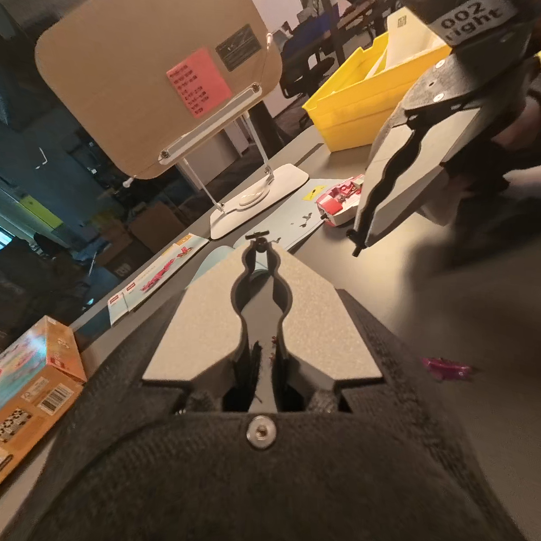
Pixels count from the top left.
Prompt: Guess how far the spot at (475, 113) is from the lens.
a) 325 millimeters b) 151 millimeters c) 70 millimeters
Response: b) 151 millimeters

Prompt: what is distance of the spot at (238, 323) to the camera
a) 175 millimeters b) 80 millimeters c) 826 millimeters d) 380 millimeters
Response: b) 80 millimeters

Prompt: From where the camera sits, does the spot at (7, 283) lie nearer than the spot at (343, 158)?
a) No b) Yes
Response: a) No

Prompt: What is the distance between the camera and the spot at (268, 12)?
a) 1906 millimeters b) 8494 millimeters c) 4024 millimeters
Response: c) 4024 millimeters

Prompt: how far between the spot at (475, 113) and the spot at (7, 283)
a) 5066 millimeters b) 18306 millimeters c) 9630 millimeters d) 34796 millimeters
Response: a) 5066 millimeters

